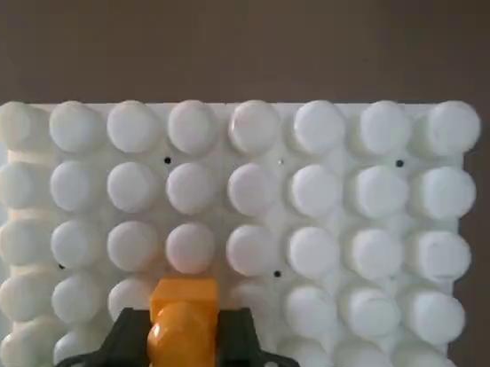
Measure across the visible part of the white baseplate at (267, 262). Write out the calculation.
True size ≈ 24.0 cm
Edges: (5, 262), (469, 262)
Size in the image = 469 − 5 = 464 px
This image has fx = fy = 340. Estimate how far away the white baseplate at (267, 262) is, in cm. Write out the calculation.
Depth = focal length × true size / size in the image = 340 × 24.0 / 464 = 17.6 cm
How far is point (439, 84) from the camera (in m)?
0.20
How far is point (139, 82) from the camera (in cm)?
20.6
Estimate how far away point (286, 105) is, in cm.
18.0
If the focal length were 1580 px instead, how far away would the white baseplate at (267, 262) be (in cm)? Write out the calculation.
Depth = focal length × true size / size in the image = 1580 × 24.0 / 464 = 81.7 cm
